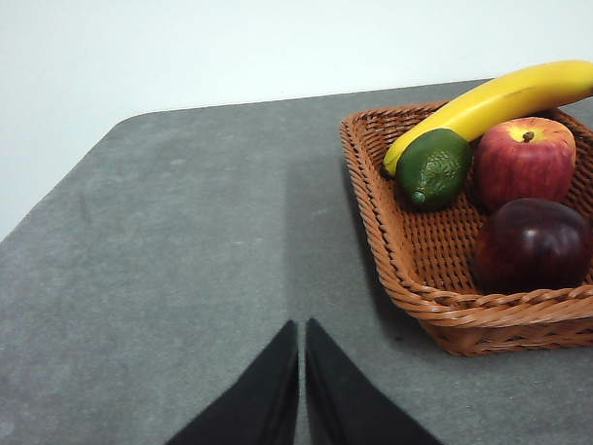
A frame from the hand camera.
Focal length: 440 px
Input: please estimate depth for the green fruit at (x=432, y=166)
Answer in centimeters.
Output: 33.8 cm
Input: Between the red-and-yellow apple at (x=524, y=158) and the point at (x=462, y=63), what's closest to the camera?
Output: the red-and-yellow apple at (x=524, y=158)
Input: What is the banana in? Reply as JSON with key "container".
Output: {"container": "basket"}
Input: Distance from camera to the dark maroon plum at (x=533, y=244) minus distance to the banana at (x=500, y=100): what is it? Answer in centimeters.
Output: -14.7 cm
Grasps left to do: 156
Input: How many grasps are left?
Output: 156 grasps
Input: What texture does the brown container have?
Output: It has a woven texture.
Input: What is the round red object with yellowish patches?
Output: It is an apple.
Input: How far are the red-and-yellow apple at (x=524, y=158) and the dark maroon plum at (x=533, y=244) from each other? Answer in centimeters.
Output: 9.4 cm
